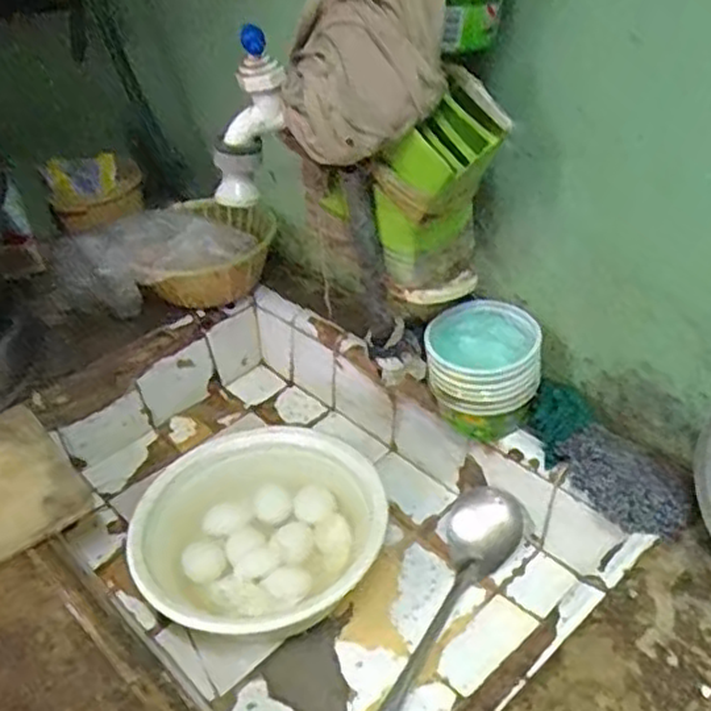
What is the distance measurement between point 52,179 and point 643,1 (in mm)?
792

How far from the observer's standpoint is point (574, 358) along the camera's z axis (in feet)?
2.586

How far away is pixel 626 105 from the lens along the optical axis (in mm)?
604

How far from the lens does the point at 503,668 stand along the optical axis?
61.0 centimetres

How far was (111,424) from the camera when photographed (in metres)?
0.944

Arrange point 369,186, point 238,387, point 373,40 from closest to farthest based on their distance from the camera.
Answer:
1. point 373,40
2. point 369,186
3. point 238,387

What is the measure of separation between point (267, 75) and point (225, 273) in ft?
1.305

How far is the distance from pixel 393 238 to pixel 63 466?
16.53 inches

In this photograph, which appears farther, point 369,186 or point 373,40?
point 369,186

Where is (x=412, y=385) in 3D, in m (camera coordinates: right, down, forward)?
(0.067, 0.035, 0.888)

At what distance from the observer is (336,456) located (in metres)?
0.830

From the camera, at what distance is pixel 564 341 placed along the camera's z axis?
2.570 feet

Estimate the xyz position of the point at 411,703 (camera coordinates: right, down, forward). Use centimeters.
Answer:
(5.0, 31.3, 68.4)

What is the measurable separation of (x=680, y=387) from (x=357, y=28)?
43.0 centimetres

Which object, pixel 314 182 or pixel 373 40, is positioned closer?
pixel 373 40

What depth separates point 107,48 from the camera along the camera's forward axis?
923 millimetres

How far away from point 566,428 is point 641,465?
79mm

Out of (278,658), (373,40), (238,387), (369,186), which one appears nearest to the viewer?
(373,40)

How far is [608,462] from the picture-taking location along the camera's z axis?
0.711 meters

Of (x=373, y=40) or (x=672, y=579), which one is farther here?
(x=672, y=579)

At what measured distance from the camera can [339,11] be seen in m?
0.575

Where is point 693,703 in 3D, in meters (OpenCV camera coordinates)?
(0.252, 0.260, 0.568)

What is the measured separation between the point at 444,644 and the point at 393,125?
1.583 ft
